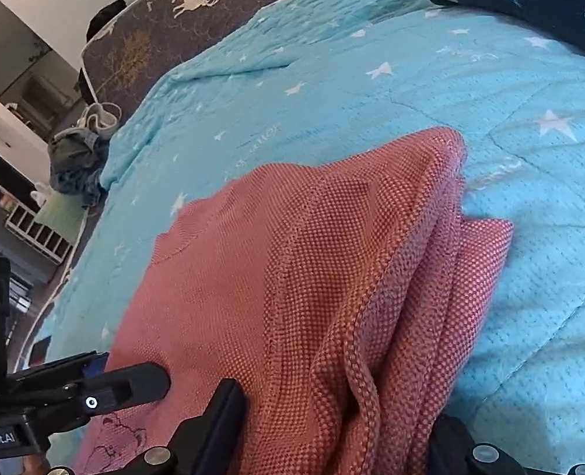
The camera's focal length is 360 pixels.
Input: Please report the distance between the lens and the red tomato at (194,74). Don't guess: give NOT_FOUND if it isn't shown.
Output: NOT_FOUND
